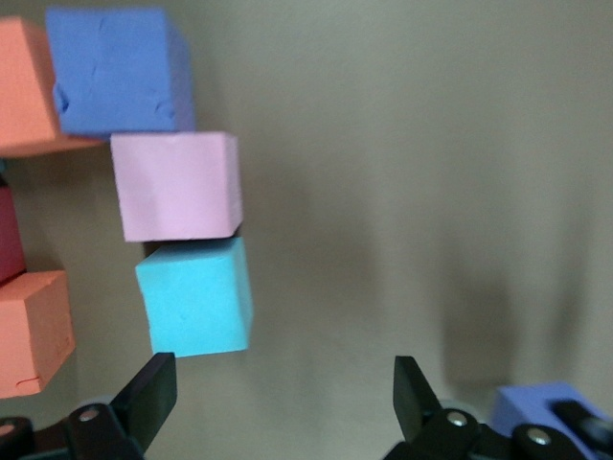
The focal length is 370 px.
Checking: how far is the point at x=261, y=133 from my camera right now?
25.7 cm
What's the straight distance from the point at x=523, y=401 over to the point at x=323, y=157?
19.7 cm
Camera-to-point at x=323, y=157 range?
26.4 cm
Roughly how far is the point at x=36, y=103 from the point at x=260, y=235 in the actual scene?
14.8 cm
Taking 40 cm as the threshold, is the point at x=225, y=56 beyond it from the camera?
No
